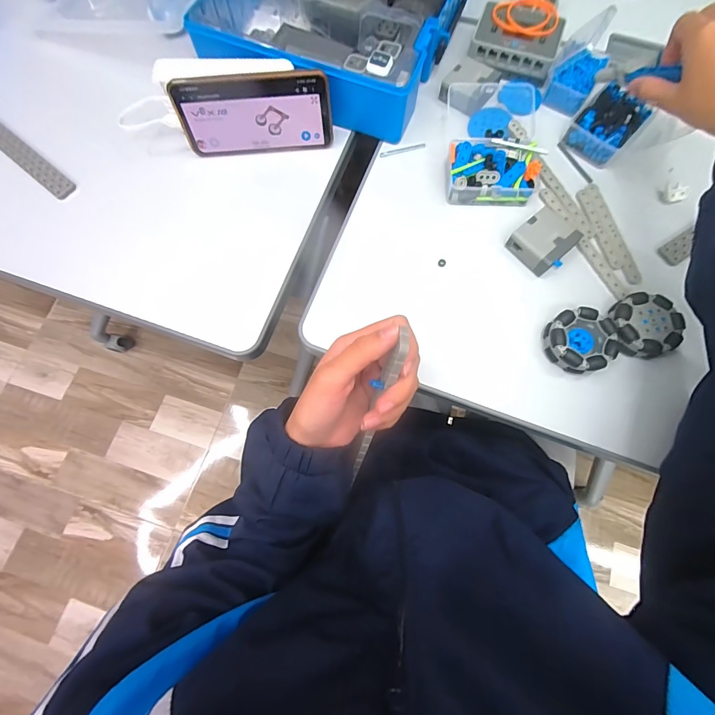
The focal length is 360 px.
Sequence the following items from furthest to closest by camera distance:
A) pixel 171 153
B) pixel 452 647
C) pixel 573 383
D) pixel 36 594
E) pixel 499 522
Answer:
pixel 36 594 → pixel 171 153 → pixel 573 383 → pixel 499 522 → pixel 452 647

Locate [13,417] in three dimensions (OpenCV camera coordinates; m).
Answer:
(-0.911, 0.158, 0.953)

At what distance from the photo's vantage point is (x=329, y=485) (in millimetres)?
280

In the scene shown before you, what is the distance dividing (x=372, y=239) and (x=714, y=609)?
38.0 cm

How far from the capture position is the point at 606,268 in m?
0.38

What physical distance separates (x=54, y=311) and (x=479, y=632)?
1.26m

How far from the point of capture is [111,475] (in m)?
0.91

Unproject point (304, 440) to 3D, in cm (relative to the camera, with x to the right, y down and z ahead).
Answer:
(-3.8, 6.0, 26.2)

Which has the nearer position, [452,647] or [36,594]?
[452,647]

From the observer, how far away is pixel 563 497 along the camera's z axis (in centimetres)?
42.1

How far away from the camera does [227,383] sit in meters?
0.99

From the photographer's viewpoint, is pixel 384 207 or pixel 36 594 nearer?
pixel 384 207

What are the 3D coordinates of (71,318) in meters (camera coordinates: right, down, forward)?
(-0.803, -0.111, 1.009)

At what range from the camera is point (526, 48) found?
1.382 ft

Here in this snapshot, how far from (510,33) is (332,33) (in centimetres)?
21.1

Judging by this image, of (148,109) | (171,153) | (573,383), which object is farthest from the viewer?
(171,153)

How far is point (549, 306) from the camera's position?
370 millimetres

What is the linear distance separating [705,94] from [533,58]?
0.20m

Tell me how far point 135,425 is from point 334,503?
34.46 inches

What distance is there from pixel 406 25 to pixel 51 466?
1.17 meters

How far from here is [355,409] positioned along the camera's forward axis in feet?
0.94

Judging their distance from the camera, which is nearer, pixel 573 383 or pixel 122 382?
pixel 573 383

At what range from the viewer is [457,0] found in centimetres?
43.3
